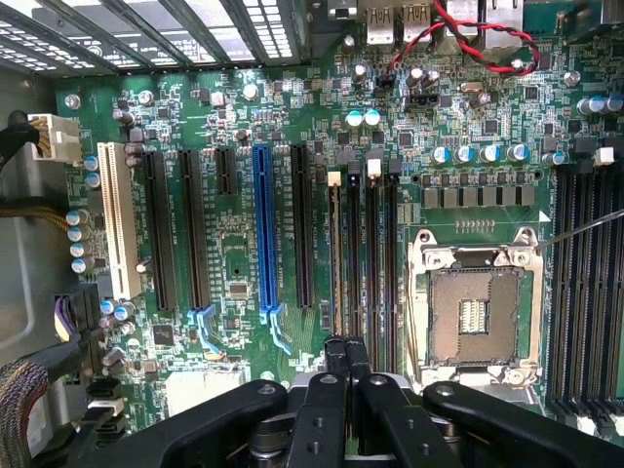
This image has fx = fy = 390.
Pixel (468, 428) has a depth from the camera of 9 cm.
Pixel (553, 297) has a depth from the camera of 21 cm.
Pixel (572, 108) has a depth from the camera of 20 cm.
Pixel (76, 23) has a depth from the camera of 15 cm.
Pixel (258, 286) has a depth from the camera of 22 cm.
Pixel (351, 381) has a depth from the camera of 12 cm.
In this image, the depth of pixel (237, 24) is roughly 15 cm.
